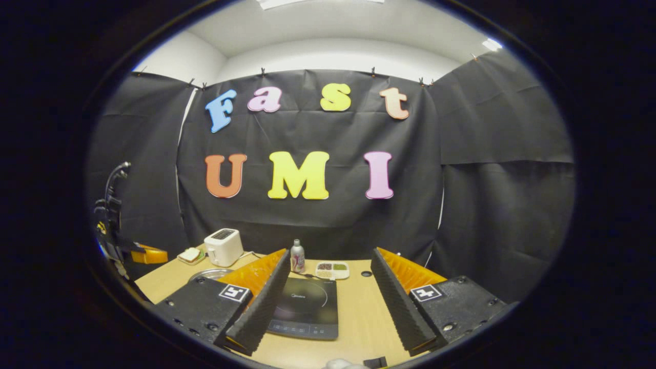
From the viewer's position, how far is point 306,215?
0.94 m

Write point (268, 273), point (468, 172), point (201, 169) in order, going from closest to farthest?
point (268, 273) < point (468, 172) < point (201, 169)

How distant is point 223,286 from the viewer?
6.2 centimetres

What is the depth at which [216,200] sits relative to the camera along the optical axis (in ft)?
3.00

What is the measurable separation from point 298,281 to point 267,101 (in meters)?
1.21

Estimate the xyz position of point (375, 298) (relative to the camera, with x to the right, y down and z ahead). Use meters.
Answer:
(0.169, 0.474, 0.475)

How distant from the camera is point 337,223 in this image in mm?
940

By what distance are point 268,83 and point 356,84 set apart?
0.66 meters

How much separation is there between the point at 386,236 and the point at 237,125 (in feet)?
4.19

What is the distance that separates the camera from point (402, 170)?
3.032ft

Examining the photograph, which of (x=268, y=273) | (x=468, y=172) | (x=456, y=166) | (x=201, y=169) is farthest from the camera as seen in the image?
(x=201, y=169)

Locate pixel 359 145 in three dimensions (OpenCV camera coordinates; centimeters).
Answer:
(17.2, -28.6, 94.7)

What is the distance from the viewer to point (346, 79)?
96.3 cm

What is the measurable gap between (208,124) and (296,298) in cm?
135.3

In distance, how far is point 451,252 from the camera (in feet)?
2.22

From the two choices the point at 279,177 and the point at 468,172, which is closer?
the point at 468,172

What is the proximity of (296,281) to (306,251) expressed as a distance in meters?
0.39

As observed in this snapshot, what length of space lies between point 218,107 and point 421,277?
58.50 inches

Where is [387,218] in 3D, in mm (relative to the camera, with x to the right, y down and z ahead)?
(341, 208, 933)

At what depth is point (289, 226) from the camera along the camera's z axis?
0.94 meters

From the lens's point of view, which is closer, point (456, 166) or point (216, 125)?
point (456, 166)

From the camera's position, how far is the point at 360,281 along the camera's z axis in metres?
0.61
